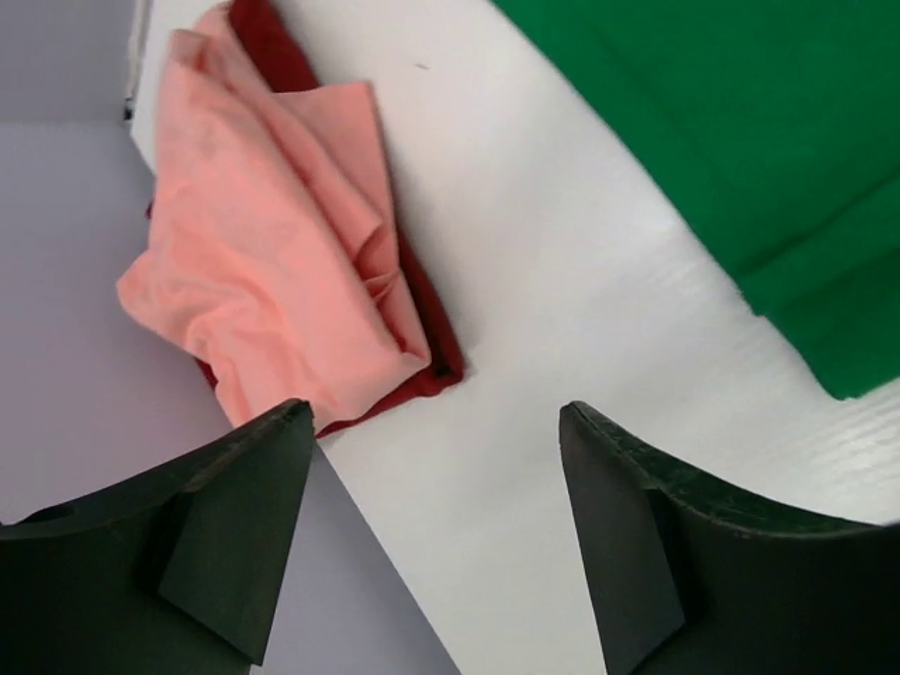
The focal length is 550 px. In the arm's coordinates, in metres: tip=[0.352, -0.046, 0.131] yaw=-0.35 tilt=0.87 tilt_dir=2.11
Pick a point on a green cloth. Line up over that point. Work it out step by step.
Green cloth: pixel (757, 108)
Going straight down, the gripper lands at: (636, 300)
Gap right in the image ≈ 0.034 m
Gap up in the image ≈ 0.075 m
Image right, in the arm's axes = (cos(yaw), sin(yaw)) = (cos(-0.35), sin(-0.35)) = (0.939, -0.343)
Image up, in the arm's axes = (-sin(yaw), cos(yaw)) = (0.343, 0.939)
Move = gap right * image right + gap up * image up = 0.034 * (0.939, -0.343) + 0.075 * (0.343, 0.939) = (0.058, 0.059) m
New position = tip + move = (0.352, -0.046) + (0.058, 0.059) = (0.410, 0.013) m
Distance to move = sqrt(0.058^2 + 0.059^2) = 0.083 m
Lined up to begin with (within 0.02 m)? 0.083 >= 0.02, so no
